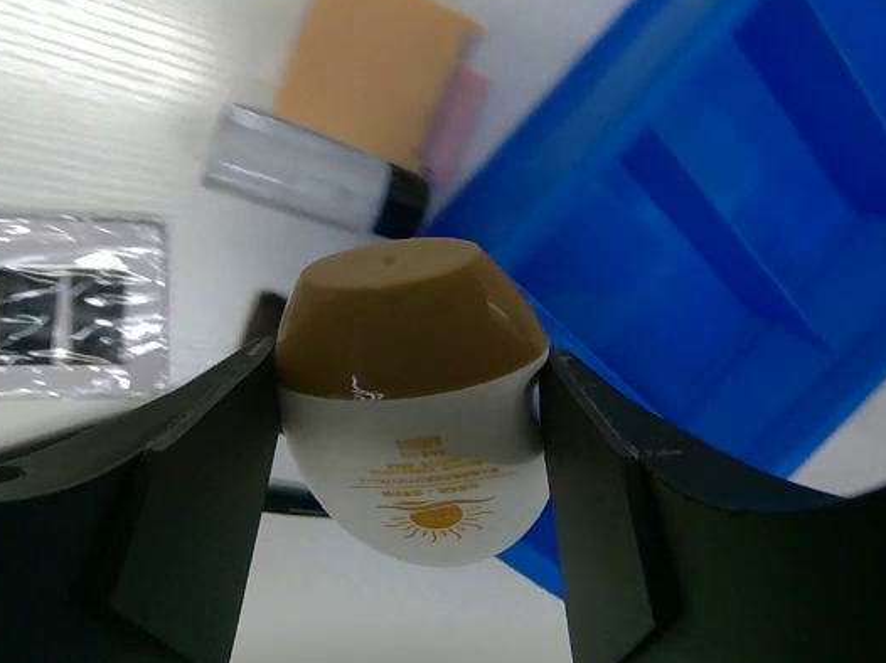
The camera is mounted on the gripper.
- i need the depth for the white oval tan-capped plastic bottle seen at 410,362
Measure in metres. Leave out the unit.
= 0.121
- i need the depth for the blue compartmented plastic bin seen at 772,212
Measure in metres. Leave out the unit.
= 0.362
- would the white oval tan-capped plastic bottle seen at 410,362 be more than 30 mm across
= yes
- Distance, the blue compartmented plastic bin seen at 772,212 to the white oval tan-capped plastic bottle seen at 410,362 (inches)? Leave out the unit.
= 12.3
